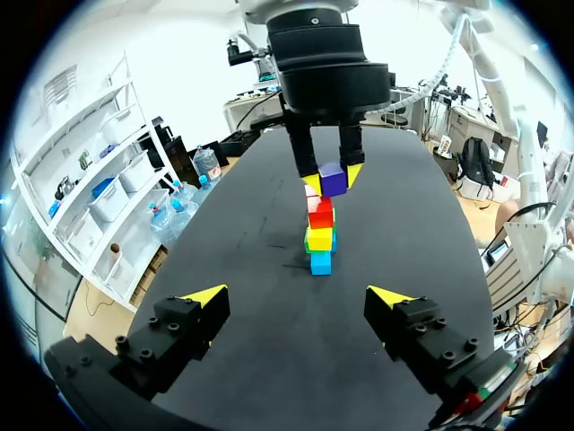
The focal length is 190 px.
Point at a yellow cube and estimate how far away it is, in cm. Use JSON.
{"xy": [319, 238], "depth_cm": 24.1}
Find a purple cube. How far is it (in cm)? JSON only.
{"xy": [334, 177], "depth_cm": 20.7}
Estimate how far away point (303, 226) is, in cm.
37.2
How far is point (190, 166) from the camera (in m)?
1.745
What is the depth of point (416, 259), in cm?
27.5
